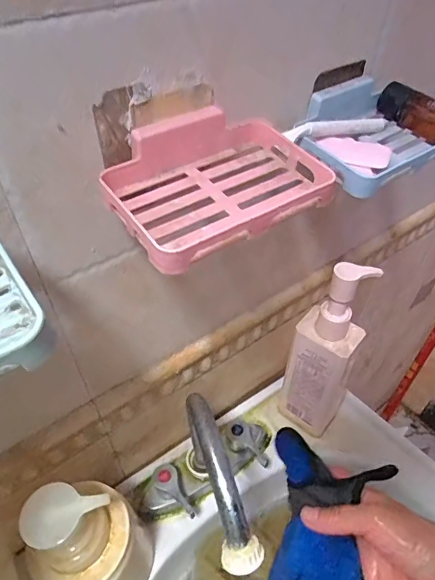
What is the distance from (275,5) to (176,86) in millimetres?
84

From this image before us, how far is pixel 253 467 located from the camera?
21.40 inches

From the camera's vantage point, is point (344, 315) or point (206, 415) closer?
point (206, 415)

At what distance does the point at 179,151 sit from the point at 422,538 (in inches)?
13.05

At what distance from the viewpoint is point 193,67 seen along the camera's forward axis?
0.247 meters

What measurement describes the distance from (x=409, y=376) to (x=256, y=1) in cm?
94.5

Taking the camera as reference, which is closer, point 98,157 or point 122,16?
point 122,16

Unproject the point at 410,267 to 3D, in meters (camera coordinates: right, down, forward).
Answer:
(0.340, -0.039, 0.745)

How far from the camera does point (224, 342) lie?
0.458m

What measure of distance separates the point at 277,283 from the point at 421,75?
20.55 inches

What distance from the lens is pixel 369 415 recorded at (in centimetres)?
58.4

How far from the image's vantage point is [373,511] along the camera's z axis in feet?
1.091

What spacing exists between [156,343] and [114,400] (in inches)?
2.65

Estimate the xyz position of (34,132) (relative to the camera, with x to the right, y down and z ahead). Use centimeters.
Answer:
(-9.3, -8.0, 21.6)

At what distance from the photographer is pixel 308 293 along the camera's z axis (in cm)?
52.4

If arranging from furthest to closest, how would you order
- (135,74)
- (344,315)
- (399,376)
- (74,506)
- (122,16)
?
1. (399,376)
2. (344,315)
3. (74,506)
4. (135,74)
5. (122,16)

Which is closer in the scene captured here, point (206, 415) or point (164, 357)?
point (206, 415)

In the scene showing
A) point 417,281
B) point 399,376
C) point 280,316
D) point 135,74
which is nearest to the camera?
point 135,74

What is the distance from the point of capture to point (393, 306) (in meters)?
0.816

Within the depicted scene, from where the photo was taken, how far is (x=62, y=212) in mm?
254

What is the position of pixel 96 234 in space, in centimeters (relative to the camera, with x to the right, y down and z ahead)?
(-8.0, -3.6, 27.8)

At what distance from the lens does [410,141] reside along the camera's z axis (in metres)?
0.337

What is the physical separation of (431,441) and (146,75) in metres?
1.410
